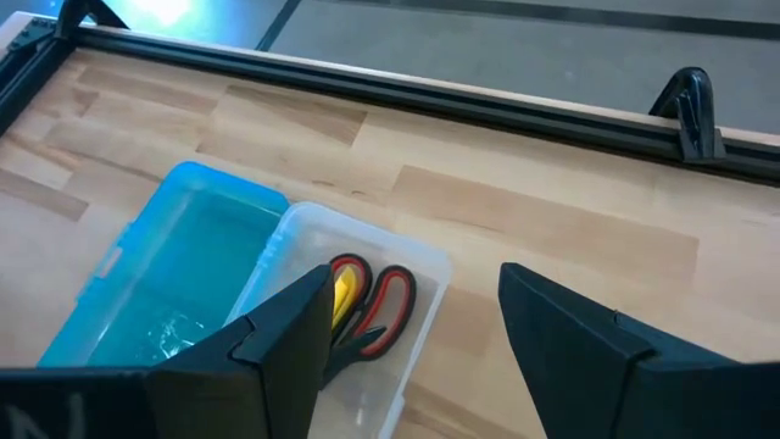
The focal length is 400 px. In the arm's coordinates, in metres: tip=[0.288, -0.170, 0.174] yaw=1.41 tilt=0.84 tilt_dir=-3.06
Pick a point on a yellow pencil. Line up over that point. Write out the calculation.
Yellow pencil: at (345, 290)
Going straight down, the gripper lands at: (475, 359)
Error right in the image ≈ -0.084 m
Error up in the image ≈ 0.046 m
Image right, in the arm's axes = (cos(yaw), sin(yaw)) = (cos(1.41), sin(1.41)) = (0.160, 0.987)
Image up, in the arm's axes = (-sin(yaw), cos(yaw)) = (-0.987, 0.160)
Move = error right × image right + error up × image up = -0.084 × (0.160, 0.987) + 0.046 × (-0.987, 0.160) = (-0.059, -0.076) m
Goal = tip + move = (0.288, -0.170) + (-0.059, -0.076) = (0.229, -0.246) m
Length of the move = √((-0.059)² + (-0.076)²) = 0.096 m
Lined up already (within 0.02 m)? 0.096 ≥ 0.02, so no
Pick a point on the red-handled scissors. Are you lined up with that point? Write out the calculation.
Red-handled scissors: at (371, 304)
Going straight down, the gripper lands at: (475, 359)
Error right in the image ≈ -0.069 m
Error up in the image ≈ 0.038 m
Image right, in the arm's axes = (cos(yaw), sin(yaw)) = (cos(1.41), sin(1.41)) = (0.160, 0.987)
Image up, in the arm's axes = (-sin(yaw), cos(yaw)) = (-0.987, 0.160)
Move = error right × image right + error up × image up = -0.069 × (0.160, 0.987) + 0.038 × (-0.987, 0.160) = (-0.049, -0.062) m
Goal = tip + move = (0.288, -0.170) + (-0.049, -0.062) = (0.239, -0.232) m
Length of the move = √((-0.049)² + (-0.062)²) = 0.079 m
Lined up (within 0.02 m)? 0.079 ≥ 0.02, so no
